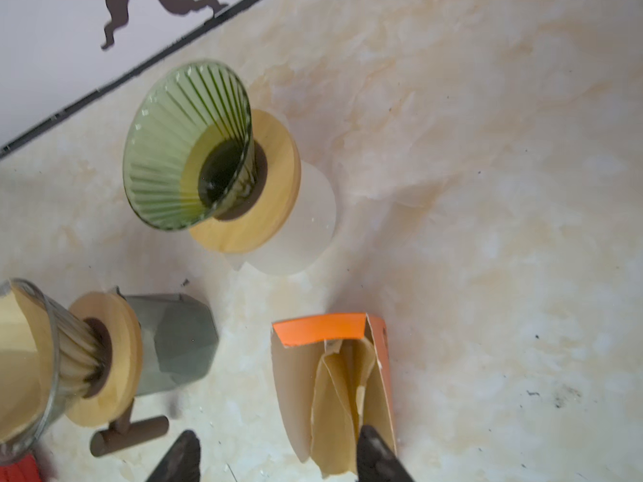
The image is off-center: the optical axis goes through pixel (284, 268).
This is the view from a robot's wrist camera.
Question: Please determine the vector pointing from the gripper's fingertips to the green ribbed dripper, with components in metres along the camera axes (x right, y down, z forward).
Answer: (-0.063, -0.116, 0.144)

